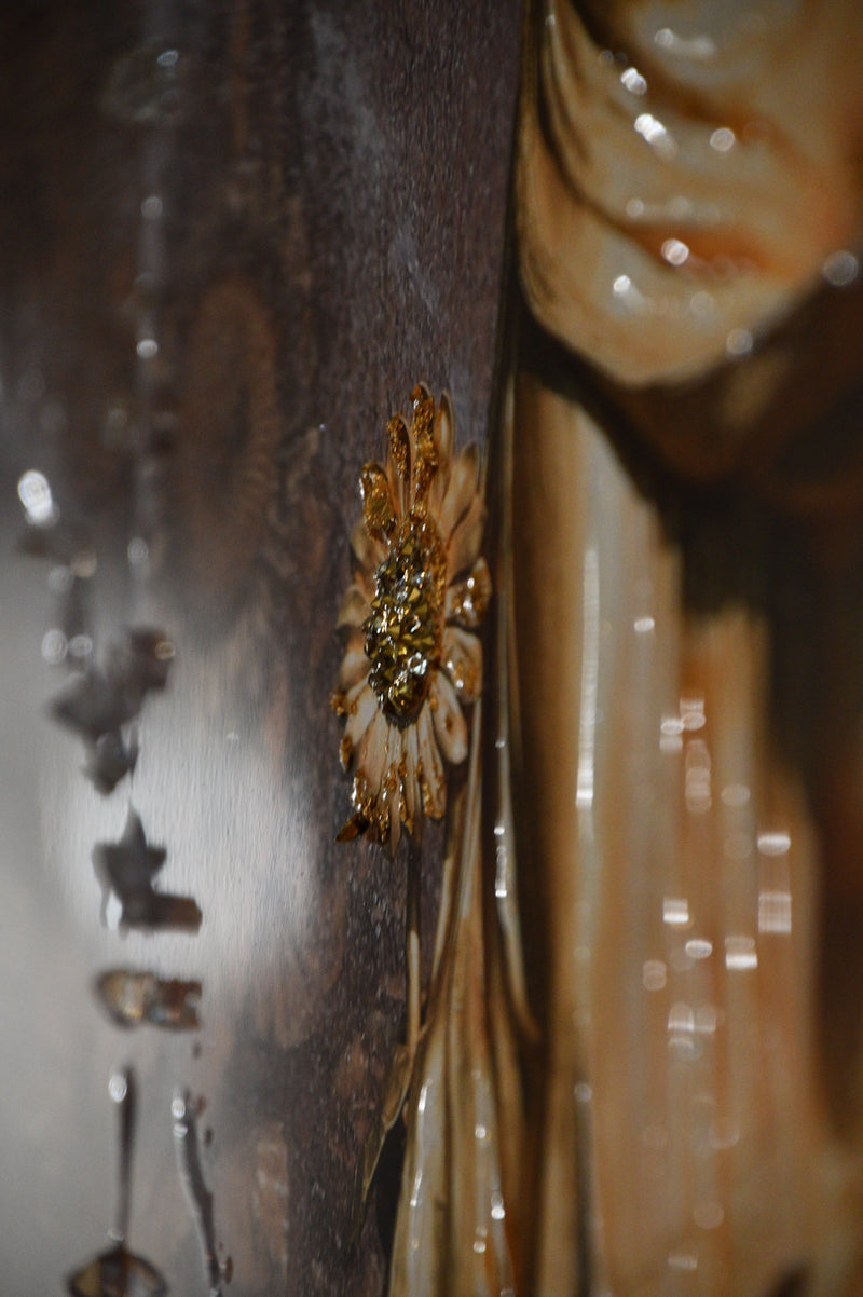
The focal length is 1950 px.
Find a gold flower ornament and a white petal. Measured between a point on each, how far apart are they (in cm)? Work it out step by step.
Gold flower ornament: pixel (413, 625), depth ≈ 17.0 cm
White petal: pixel (430, 766), depth ≈ 16.7 cm
Difference in the image plane ≈ 1.2 cm
Depth difference = 17.0 - 16.7 = 0.3 cm
Straight-line distance = √(difference in the image plane² + depth difference²) = √(1.2² + 0.3²) = 1.2 cm
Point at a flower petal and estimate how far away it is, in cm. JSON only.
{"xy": [442, 451], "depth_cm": 16.9}
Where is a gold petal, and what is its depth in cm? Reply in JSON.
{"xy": [423, 444], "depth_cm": 17.2}
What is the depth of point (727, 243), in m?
0.125
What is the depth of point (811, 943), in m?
0.120
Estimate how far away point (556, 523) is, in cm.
14.0
